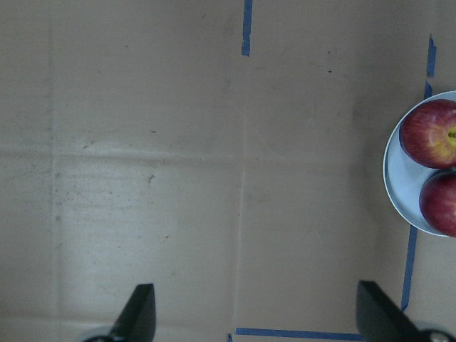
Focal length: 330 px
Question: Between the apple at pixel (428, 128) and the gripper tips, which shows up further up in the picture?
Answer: the apple at pixel (428, 128)

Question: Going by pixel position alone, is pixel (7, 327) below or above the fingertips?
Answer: below

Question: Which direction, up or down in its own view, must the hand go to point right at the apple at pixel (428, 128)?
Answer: up

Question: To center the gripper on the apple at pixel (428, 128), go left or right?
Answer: right

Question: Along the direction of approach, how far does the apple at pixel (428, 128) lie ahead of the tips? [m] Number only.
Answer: 0.205

